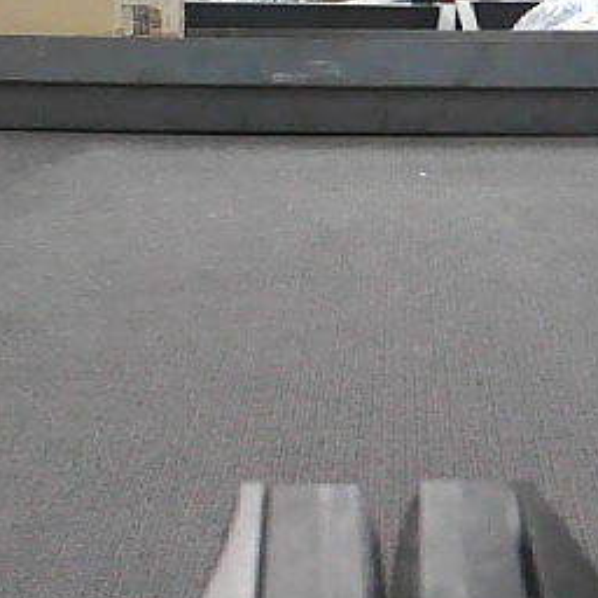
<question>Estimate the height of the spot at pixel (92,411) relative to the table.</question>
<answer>Its height is 0.0 inches.</answer>
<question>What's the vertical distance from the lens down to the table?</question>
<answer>It's 9.2 inches up.</answer>
